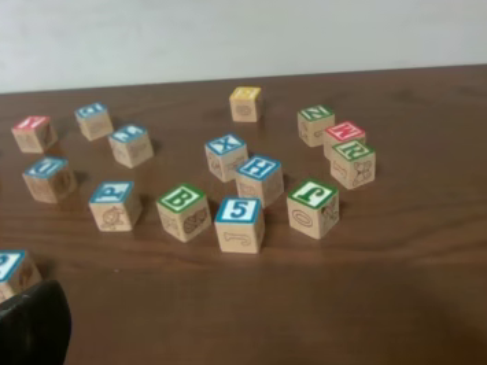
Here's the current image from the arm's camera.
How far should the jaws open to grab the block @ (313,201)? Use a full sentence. Side to side, the width of the block @ (313,201) is about 1.5 in.
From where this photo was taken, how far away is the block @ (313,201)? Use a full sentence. The estimated depth of the block @ (313,201) from the camera is 13.3 in.
